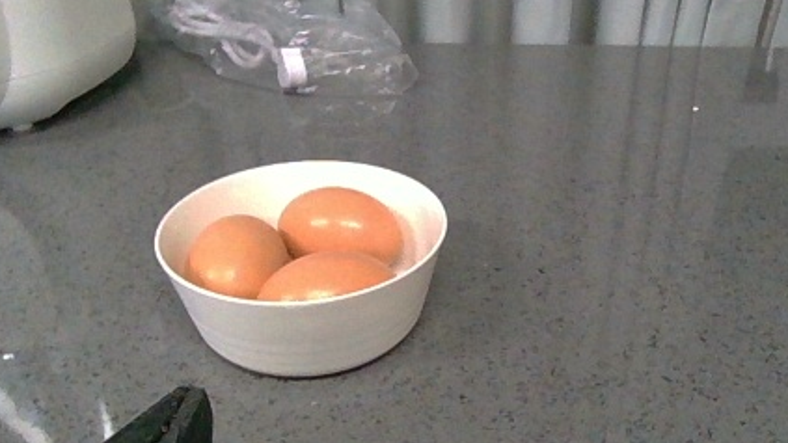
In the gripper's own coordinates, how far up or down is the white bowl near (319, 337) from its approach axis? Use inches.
Down: 3.8 in.
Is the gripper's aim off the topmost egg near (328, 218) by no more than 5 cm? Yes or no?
No.
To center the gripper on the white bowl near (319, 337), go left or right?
Left.
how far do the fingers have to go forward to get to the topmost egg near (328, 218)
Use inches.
8.5 in.
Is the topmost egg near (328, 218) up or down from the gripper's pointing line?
Down.
